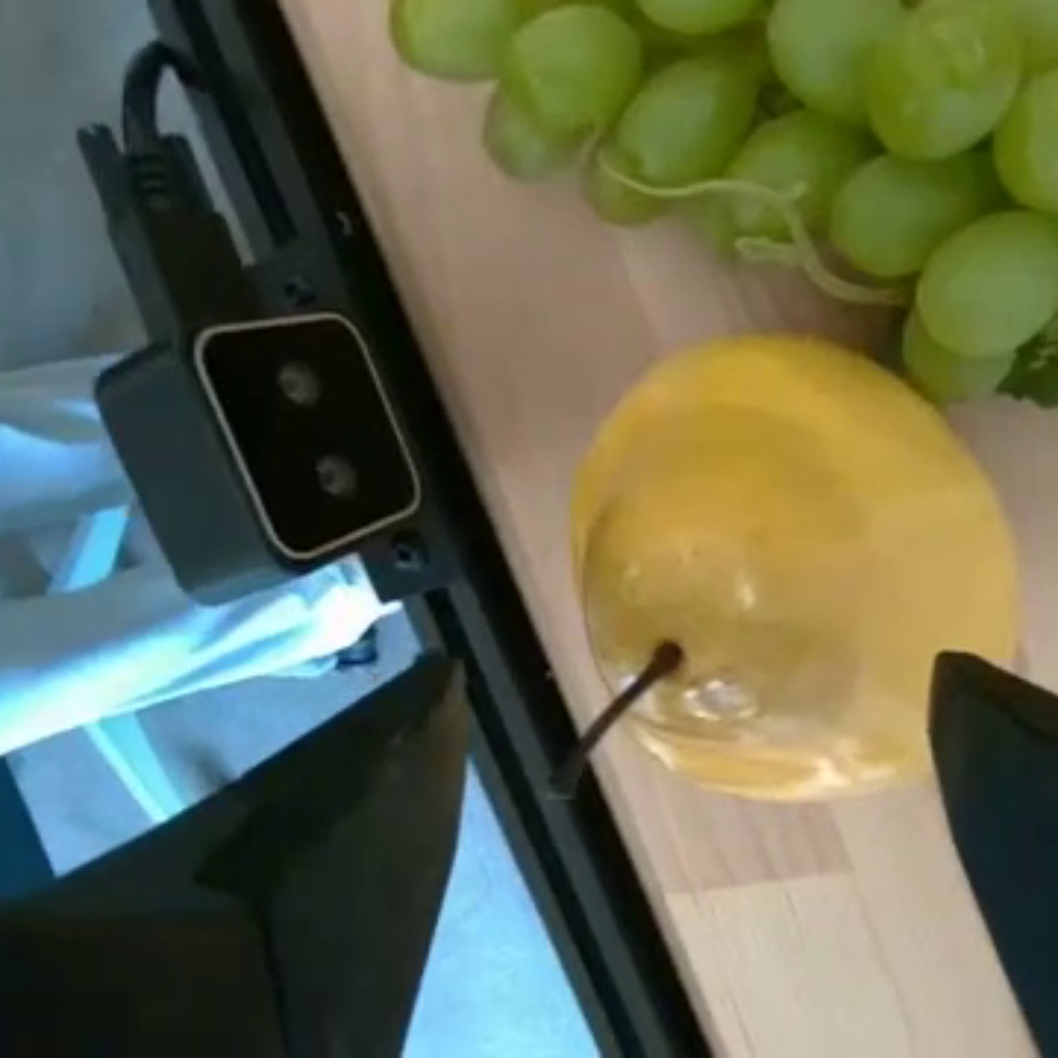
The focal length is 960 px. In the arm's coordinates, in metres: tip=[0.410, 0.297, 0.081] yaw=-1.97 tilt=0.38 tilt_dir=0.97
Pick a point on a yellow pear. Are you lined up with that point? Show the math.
Yellow pear: at (794, 574)
Going straight down, the gripper lands at: (705, 686)
Offset right in the picture ≈ 0.007 m
Offset up in the picture ≈ 0.011 m
Picture right, in the arm's axes = (cos(yaw), sin(yaw)) = (cos(-1.97), sin(-1.97)) = (-0.389, -0.921)
Picture up, in the arm's axes = (-sin(yaw), cos(yaw)) = (0.921, -0.389)
Move = offset right × picture right + offset up × picture up = 0.007 × (-0.389, -0.921) + 0.011 × (0.921, -0.389) = (0.007, -0.011) m
Goal = tip + move = (0.410, 0.297) + (0.007, -0.011) = (0.417, 0.286) m
Length of the move = √(0.007² + (-0.011)²) = 0.013 m
Lined up (within 0.02 m)? 0.013 < 0.02, so yes
